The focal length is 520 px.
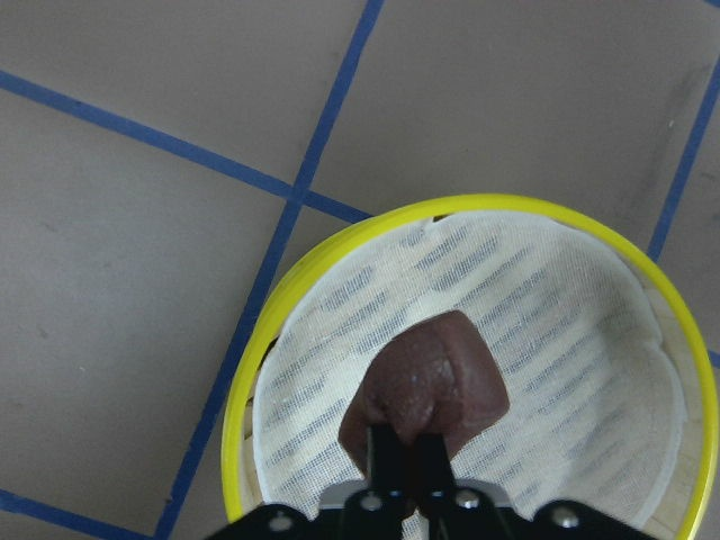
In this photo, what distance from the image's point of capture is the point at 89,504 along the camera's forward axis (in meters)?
0.322

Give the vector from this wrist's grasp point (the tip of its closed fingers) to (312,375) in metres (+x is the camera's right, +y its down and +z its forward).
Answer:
(-0.037, -0.008, 0.089)

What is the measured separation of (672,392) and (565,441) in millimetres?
58

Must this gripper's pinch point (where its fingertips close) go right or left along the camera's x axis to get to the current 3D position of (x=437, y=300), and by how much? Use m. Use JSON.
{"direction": "right", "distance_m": 0.024}

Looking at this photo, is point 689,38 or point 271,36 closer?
point 271,36

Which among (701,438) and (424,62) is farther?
(424,62)

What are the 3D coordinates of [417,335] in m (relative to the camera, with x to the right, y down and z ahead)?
(0.015, 0.019, 0.150)

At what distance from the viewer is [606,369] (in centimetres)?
27.0

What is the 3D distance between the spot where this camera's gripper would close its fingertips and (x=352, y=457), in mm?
16

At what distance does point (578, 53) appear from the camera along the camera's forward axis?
1.159ft

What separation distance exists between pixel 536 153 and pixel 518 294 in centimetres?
13.2

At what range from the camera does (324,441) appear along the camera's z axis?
0.831 feet

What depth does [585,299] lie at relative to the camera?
0.266 metres

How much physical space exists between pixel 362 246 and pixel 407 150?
13.7 centimetres

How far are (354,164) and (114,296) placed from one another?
0.171 m

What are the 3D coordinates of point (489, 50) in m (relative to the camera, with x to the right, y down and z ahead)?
(0.083, -0.145, 0.345)

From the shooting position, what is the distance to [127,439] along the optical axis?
324 millimetres

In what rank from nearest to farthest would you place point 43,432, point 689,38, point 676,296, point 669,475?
point 676,296 → point 669,475 → point 43,432 → point 689,38

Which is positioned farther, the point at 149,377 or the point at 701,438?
the point at 149,377

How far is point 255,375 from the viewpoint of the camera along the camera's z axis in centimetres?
21.6

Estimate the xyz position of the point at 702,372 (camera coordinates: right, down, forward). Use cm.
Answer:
(15.7, 4.8, 24.2)

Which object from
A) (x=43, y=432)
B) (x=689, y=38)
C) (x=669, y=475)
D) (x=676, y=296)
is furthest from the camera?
(x=689, y=38)

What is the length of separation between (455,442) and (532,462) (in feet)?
0.480

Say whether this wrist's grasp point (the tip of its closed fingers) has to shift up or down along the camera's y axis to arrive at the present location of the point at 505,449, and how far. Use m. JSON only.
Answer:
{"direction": "down", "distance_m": 0.035}

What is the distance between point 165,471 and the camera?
0.327 metres

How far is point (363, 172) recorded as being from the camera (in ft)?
1.106

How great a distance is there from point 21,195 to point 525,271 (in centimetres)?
29.5
